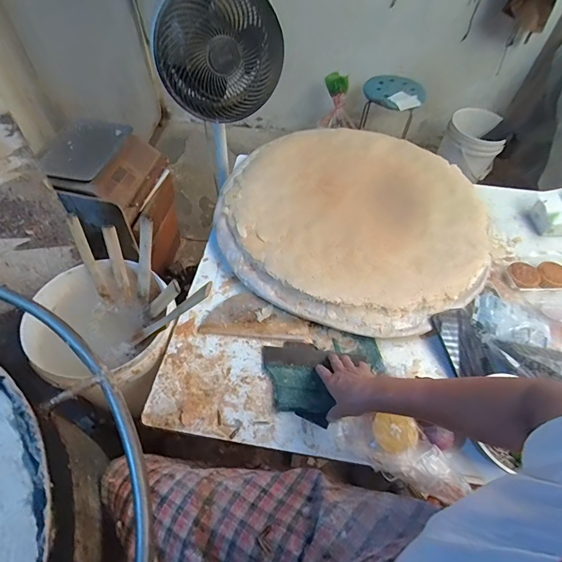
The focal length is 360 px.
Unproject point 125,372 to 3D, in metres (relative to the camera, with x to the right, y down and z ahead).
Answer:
(-0.296, 0.174, 0.677)

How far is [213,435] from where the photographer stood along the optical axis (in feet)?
2.01

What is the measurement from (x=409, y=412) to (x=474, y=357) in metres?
0.29

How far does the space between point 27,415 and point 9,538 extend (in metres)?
0.13

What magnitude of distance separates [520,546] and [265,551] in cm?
34.0

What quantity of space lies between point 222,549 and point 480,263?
2.412 feet

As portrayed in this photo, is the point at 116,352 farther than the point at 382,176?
No

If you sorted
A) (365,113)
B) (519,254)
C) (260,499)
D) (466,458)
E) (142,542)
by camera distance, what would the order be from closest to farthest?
(142,542) → (260,499) → (466,458) → (519,254) → (365,113)

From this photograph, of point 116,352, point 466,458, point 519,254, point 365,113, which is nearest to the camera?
point 466,458

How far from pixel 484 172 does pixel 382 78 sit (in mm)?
733

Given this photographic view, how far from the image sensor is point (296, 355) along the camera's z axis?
2.328 feet

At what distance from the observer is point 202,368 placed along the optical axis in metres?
0.69

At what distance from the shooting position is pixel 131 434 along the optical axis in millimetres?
461

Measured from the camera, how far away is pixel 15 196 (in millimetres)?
767

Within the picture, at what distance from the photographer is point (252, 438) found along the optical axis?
2.006 ft

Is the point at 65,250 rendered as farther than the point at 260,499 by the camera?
Yes

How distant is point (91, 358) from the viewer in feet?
1.66

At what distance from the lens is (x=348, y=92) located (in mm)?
1915

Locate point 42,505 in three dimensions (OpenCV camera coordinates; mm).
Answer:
(-262, 246, 392)

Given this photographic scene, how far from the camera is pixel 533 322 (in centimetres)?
73.1

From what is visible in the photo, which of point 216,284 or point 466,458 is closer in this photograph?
point 466,458

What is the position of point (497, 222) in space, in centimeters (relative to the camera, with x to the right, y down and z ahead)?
(56.7, -15.4, 93.5)

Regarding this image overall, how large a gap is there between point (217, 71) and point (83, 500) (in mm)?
850
